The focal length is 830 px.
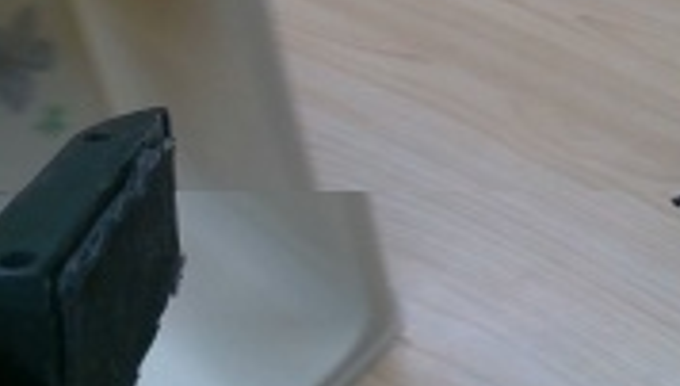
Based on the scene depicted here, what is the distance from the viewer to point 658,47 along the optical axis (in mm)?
351

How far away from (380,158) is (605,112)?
0.306 ft

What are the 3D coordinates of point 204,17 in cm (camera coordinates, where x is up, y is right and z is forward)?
(4.1, -3.1, 19.1)

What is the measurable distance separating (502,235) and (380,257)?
4.5 centimetres

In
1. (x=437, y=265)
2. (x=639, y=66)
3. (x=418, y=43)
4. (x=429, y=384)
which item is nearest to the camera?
(x=429, y=384)

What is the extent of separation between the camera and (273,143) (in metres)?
0.220

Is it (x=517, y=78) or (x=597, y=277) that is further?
(x=517, y=78)

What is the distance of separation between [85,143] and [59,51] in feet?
0.326

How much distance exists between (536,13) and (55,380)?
0.343m

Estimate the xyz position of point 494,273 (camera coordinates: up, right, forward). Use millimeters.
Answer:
(-27, 54, 290)

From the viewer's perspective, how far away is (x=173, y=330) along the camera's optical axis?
0.281 m

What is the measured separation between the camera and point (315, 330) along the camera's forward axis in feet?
0.902

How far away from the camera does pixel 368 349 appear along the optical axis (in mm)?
279

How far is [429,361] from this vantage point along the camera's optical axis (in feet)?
0.894

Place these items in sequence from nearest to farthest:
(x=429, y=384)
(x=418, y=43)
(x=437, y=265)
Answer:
1. (x=429, y=384)
2. (x=437, y=265)
3. (x=418, y=43)

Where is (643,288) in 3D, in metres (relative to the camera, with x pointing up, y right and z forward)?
(-0.031, 0.101, 0.277)

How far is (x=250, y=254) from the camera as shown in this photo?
0.917 feet

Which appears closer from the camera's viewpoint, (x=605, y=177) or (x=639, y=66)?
(x=605, y=177)

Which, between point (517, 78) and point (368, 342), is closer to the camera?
point (368, 342)

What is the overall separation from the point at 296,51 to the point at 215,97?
175 mm

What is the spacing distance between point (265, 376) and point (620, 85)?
7.38 inches

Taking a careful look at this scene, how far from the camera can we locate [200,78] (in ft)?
0.695

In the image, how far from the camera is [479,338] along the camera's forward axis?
0.275 meters
